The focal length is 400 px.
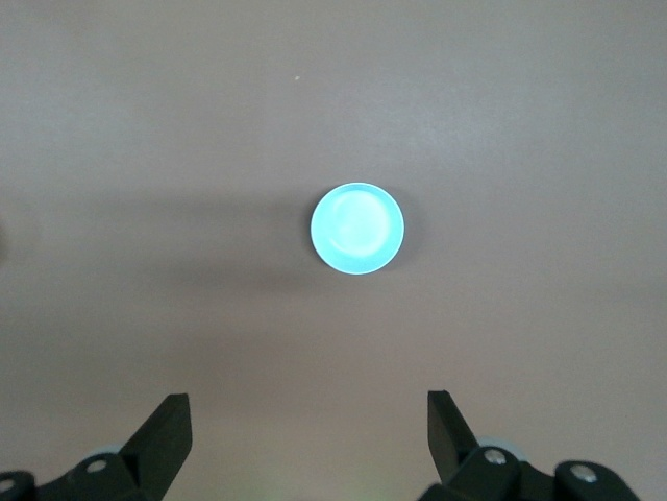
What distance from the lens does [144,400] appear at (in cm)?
63.9

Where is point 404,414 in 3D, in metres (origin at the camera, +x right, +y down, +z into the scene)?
(0.107, 0.253, 0.624)

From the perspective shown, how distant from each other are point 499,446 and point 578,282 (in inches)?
11.14

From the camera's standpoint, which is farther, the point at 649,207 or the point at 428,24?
the point at 649,207

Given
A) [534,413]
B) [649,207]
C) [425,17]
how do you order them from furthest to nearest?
[534,413], [649,207], [425,17]

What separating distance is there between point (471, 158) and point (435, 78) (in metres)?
0.113

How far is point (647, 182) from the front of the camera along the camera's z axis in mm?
531

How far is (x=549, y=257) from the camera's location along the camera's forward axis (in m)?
0.560

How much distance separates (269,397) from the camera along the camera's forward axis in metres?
0.628

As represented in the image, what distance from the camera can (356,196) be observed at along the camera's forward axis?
54.7cm

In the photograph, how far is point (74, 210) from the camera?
22.70 inches

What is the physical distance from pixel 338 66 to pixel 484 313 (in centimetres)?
39.6

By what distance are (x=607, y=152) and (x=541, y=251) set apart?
0.151 meters

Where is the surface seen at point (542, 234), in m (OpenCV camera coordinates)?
(0.285, -0.025, 0.554)

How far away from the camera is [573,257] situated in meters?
0.558

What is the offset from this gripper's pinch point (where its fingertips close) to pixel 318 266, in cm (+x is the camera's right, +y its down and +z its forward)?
(-1.5, -3.9, 41.5)

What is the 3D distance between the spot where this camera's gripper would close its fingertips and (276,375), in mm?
480

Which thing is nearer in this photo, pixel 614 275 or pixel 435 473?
pixel 614 275

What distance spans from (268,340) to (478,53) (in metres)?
0.488

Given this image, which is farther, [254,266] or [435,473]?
[435,473]

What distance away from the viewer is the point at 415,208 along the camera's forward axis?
1.818ft

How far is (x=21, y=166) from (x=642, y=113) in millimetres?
843

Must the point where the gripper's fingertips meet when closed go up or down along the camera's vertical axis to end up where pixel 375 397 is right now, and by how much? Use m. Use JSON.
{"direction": "down", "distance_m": 0.163}

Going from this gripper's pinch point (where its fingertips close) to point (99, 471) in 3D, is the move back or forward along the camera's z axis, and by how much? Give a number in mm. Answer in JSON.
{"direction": "back", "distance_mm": 63}

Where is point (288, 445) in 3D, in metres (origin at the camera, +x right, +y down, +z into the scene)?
(-0.077, 0.310, 0.646)

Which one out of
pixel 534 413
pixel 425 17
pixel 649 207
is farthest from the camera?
pixel 534 413

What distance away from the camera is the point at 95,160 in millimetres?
559
